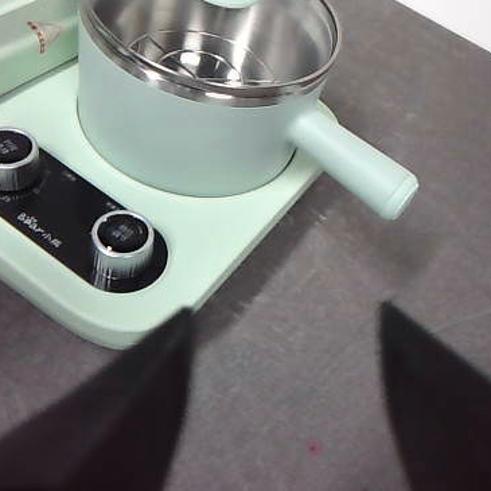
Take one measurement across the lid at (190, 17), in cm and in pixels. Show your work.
Physical size ~ 15.8 cm
Opposite edges: (82, 17), (335, 17)
Apparent size = 335 - 82 = 253 px
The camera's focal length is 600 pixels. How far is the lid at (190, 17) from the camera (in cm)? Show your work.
Depth = focal length * physical size / apparent size = 600 * 15.8 / 253 = 37.5 cm
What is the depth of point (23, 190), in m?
0.346
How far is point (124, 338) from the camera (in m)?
0.316
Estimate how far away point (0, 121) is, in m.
0.377
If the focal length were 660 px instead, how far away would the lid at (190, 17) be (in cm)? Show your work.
Depth = focal length * physical size / apparent size = 660 * 15.8 / 253 = 41.2 cm
